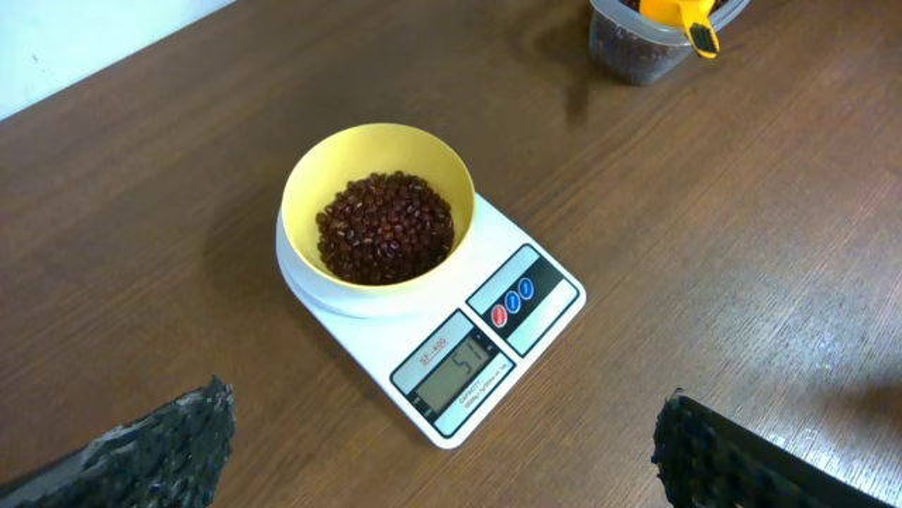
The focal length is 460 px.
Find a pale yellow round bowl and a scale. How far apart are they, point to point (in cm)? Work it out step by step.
Pale yellow round bowl: at (377, 147), depth ~ 32.1 cm
Scale: at (446, 353), depth ~ 30.9 cm
Difference in the image plane ~ 15.0 cm
Depth difference = 32.1 - 30.9 = 1.2 cm
Total distance = sqrt(difference in the image plane**2 + depth difference**2) = sqrt(15.0**2 + 1.2**2) = 15.0 cm
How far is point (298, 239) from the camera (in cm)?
28.7
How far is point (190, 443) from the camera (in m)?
0.080
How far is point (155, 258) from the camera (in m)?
0.355
